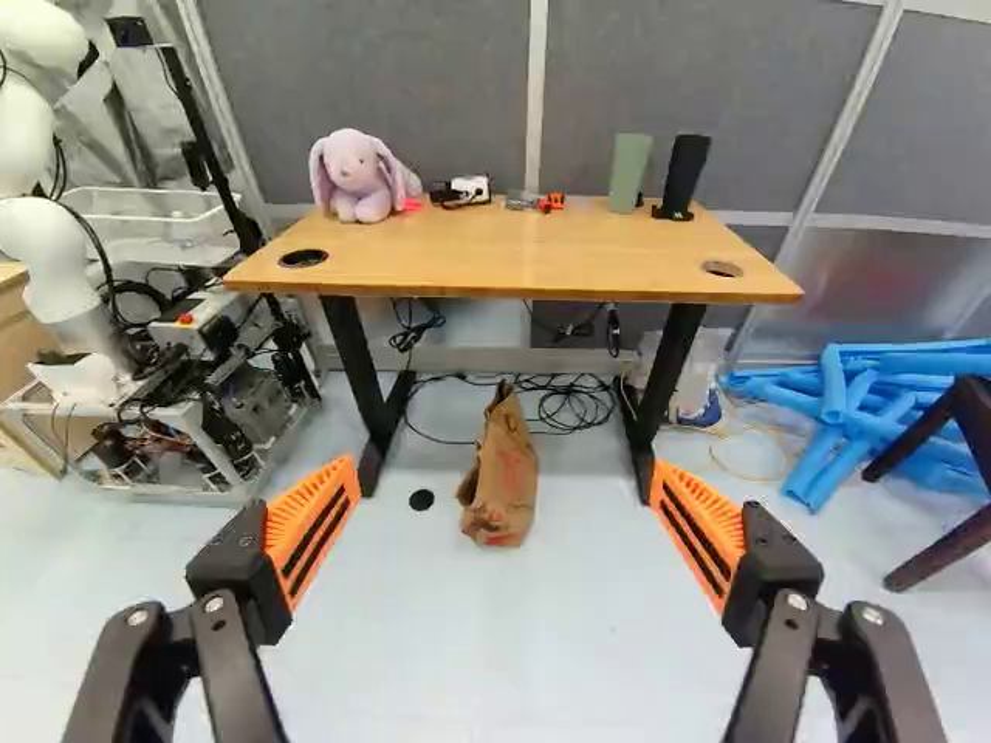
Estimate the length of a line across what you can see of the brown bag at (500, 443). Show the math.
Physical size ≈ 44.1 cm
Edge pixels: (492, 545), (505, 383)
Apparent size = sqrt((505 - 492)^2 + (545 - 383)^2) = 163 px
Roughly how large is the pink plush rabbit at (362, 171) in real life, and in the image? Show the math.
Physical size ≈ 21.4 cm
Edge pixels: (324, 210), (386, 149)
Apparent size = sqrt((386 - 324)^2 + (210 - 149)^2) = 87 px
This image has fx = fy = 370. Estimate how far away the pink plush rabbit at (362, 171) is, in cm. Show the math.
Distance = focal length * physical size / apparent size = 370 * 21.4 / 87 = 91.0 cm
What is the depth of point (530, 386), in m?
1.542
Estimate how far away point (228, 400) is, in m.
1.035
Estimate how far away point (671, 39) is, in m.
0.912
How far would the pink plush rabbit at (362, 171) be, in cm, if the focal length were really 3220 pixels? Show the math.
Distance = focal length * physical size / apparent size = 3220 * 21.4 / 87 = 792.0 cm
